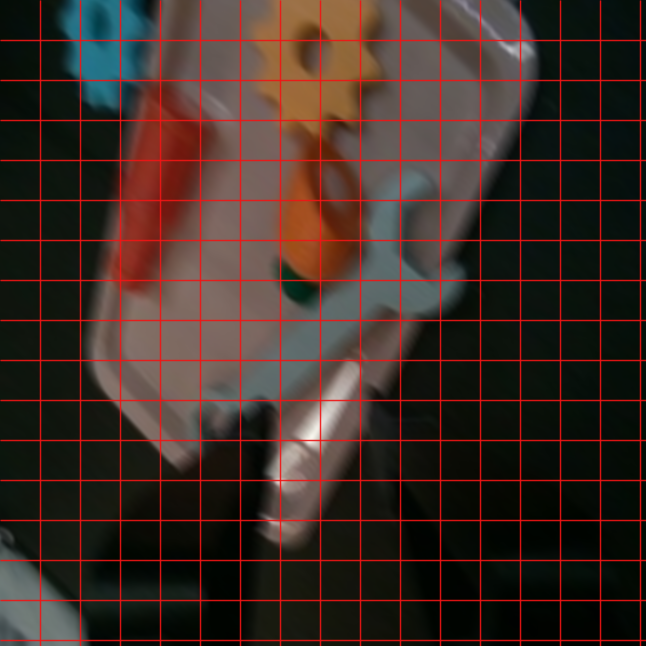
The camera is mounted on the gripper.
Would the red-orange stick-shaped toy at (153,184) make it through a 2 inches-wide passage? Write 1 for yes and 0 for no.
1

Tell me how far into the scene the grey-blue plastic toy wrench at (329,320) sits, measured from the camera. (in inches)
8.2

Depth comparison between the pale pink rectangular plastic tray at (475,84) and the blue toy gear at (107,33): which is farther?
blue toy gear

